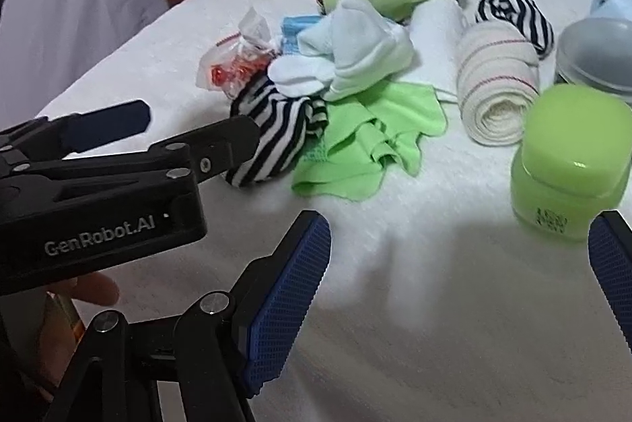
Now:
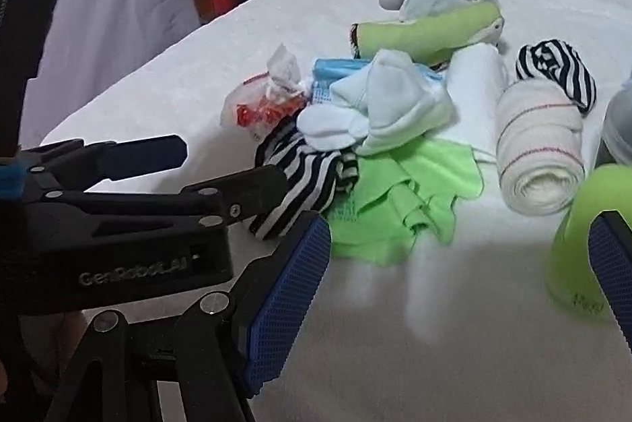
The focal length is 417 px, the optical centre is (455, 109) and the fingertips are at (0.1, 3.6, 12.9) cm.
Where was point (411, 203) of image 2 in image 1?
[377, 138]
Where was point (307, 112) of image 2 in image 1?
[277, 62]
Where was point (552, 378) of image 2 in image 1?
[522, 298]
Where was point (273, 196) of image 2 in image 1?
[244, 146]
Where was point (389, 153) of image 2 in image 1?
[355, 98]
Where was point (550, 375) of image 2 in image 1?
[521, 294]
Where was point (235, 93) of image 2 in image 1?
[209, 55]
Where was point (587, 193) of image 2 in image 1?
[540, 112]
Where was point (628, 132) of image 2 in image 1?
[580, 60]
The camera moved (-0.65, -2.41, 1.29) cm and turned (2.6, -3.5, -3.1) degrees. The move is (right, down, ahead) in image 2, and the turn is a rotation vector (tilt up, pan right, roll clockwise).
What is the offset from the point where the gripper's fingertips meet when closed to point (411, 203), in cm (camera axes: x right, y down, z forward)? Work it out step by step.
Match in image 1: (377, 138)
Lens distortion: small
Corrected for the turn = (377, 138) rotated by (-2.6, 3.5, 3.1) degrees = (401, 153)
Shift in y = 153 - 203 = -50 px
Pixels from centre = 153 - 109 = 44 px
Depth = (focal length * move down - pixels from centre * move ahead) / shift = (417 * (-2.41) - 44 * 1.29) / (-50) = (-1004.97 - 56.76) / (-50) = -1061.73 / (-50) = 21.2 cm
Right of the camera = (x - centre x) * depth / focal length = (411 - 455) * 21.2 / 417 = -2.2 cm
Down from the camera = (y - centre y) * depth / focal length = (203 - 109) * 21.2 / 417 = 4.8 cm
Offset = (right, down, depth) - fingertips = (-2.2, 4.8, 21.2) - (0.1, 3.6, 12.9) = (-2.3, 1.2, 8.3) cm
Between the fingers? no
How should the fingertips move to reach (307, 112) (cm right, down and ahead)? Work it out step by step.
Match in image 1: (277, 62)
Lens distortion: too large to triangulate
Depth ≈ 22.4 cm
Right of the camera ≈ -8.3 cm
Down from the camera ≈ 0.1 cm
Offset = (right, down, depth) - fingertips = (-8.3, 0.1, 22.4) - (0.1, 3.6, 12.9) = (-8.4, -3.5, 9.5) cm
Between the fingers? no
